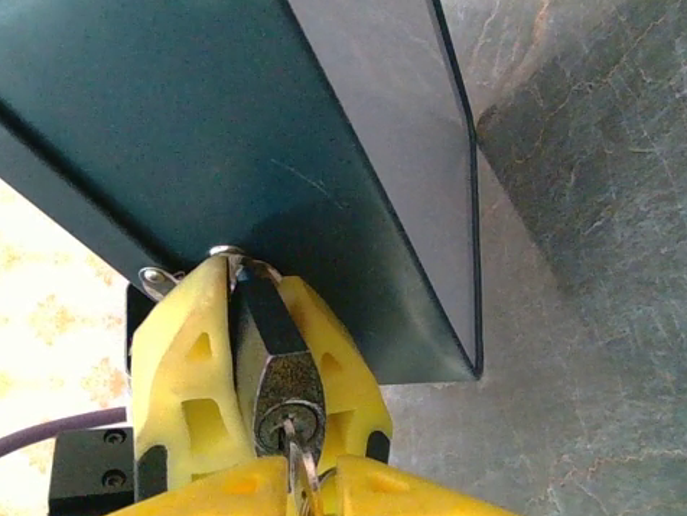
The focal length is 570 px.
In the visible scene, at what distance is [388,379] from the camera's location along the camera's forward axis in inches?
6.84

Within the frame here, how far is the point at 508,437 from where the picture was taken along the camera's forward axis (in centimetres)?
21.9

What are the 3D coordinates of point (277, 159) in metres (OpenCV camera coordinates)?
(-0.012, -0.018, 0.105)

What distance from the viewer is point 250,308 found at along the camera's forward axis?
104mm

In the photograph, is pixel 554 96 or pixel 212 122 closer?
pixel 212 122

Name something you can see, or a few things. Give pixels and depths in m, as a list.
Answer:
- silvery key (303, 467): 0.100 m
- small padlock (287, 393): 0.094 m
- blue painted tin (207, 101): 0.095 m

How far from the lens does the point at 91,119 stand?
99 millimetres

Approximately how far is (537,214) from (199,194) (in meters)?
0.135

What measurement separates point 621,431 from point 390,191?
105 millimetres

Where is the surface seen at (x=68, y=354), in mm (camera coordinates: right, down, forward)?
(-315, 111, 626)

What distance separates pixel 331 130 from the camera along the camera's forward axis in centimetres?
9.9

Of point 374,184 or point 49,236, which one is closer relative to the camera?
point 374,184

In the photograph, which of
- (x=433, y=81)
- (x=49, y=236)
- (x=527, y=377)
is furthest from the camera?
(x=49, y=236)

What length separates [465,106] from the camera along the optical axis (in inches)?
9.32

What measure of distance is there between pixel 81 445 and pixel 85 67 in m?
0.114

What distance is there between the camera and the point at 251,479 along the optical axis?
0.262ft

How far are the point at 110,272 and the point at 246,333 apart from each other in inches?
23.76

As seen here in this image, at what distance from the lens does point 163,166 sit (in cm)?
10.7
